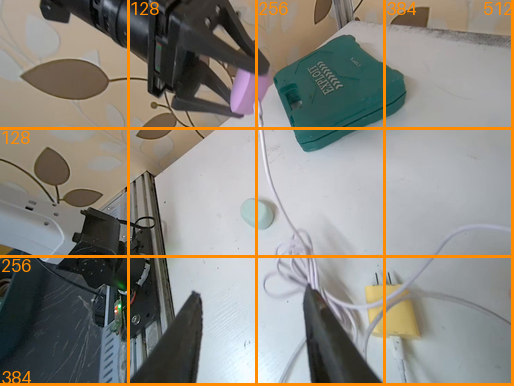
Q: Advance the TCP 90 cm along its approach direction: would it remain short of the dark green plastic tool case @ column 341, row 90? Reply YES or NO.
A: NO.
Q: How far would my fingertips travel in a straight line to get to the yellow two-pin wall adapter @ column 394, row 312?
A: 21.6 cm.
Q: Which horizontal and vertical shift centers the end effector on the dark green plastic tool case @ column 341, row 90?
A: Right by 15.9 cm and up by 2.3 cm.
